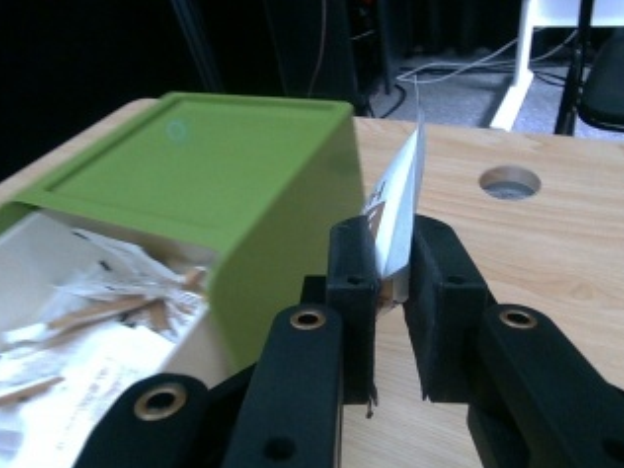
### How far from the point at [202, 162] is pixel [470, 320] in centimetres? Tell me briefly.
About 17.8 centimetres apart.

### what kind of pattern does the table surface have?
light wood grain

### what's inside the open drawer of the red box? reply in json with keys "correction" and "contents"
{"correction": "the box is green, not red", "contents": "white papers or wrappers and some brown stick-like pieces"}

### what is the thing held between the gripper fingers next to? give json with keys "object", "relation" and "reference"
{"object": "thin white packet-like item", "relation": "next to", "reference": "box with an open drawer"}

